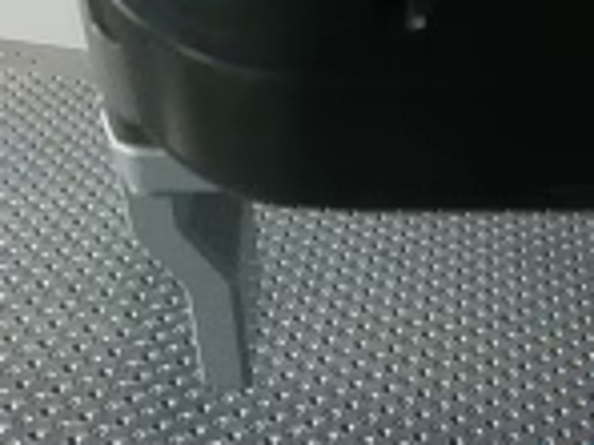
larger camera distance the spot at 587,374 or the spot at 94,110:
The spot at 94,110.
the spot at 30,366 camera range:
687 mm.
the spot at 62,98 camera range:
995 mm.
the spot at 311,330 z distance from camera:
738 mm.
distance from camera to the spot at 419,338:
737 mm.
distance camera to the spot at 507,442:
656 mm.
